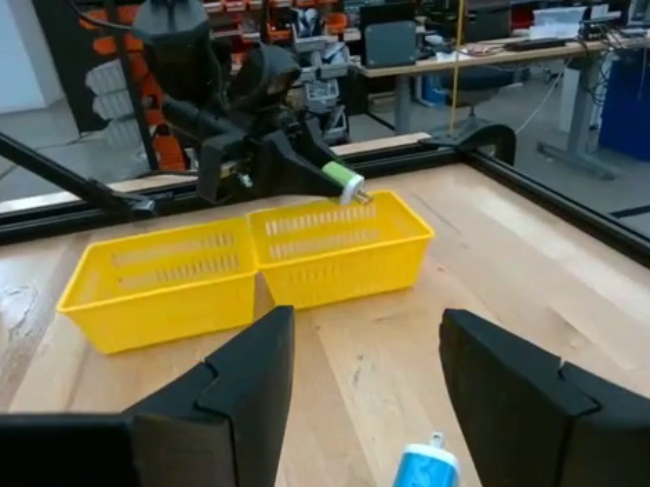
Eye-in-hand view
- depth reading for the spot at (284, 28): 1.97 m
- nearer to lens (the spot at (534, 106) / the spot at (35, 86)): the spot at (534, 106)
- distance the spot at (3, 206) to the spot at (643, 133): 3.15 m
